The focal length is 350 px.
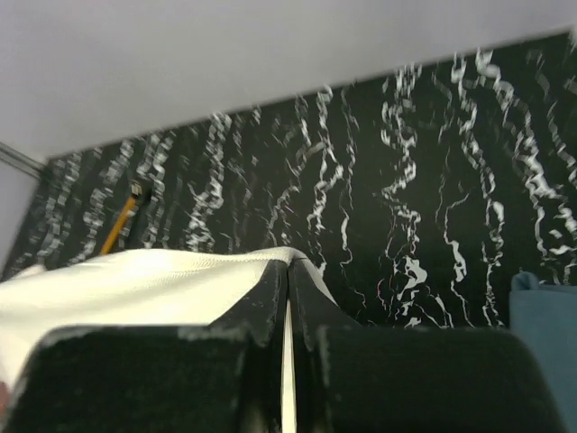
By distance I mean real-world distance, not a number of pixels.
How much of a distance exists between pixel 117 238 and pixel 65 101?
29.3cm

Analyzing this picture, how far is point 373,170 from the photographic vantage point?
53.0cm

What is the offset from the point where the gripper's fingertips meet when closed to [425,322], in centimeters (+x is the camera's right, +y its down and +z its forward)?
(16.0, 10.2, 26.9)

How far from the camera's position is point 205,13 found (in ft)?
1.684

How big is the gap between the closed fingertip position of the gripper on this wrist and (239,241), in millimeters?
422

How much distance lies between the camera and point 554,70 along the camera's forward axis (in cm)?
49.4

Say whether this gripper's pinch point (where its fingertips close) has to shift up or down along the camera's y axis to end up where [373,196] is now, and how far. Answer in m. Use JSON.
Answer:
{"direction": "up", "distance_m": 0.054}

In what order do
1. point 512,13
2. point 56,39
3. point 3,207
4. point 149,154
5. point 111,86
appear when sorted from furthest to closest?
point 3,207, point 149,154, point 111,86, point 56,39, point 512,13

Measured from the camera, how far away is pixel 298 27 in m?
0.530

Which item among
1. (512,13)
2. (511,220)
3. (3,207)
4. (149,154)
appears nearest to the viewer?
(511,220)

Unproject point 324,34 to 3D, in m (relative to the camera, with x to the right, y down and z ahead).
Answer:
(0.049, -0.286, 0.541)

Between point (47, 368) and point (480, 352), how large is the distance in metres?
0.040

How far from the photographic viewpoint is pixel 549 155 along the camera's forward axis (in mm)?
448

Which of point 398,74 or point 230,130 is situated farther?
point 230,130

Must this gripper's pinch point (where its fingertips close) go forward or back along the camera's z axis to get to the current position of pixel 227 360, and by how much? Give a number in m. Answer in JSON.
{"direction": "back", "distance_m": 0.116}

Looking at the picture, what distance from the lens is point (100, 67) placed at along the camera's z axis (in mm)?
608

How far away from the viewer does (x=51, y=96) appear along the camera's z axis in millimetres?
674

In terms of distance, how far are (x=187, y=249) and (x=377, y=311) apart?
12.83 inches

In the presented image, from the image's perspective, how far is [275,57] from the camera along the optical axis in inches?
22.90

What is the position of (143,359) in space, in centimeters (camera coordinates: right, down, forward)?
(-1.4, 1.3, 3.2)

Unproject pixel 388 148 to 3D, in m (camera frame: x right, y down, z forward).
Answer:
(0.146, -0.110, 0.537)

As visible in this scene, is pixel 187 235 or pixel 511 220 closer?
pixel 511 220

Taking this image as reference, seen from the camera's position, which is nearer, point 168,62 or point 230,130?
point 168,62

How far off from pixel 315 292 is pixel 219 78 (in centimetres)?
60.8

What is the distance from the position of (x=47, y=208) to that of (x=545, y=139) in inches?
37.27

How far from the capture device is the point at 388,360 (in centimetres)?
3.2

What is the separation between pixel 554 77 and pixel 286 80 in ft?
1.334
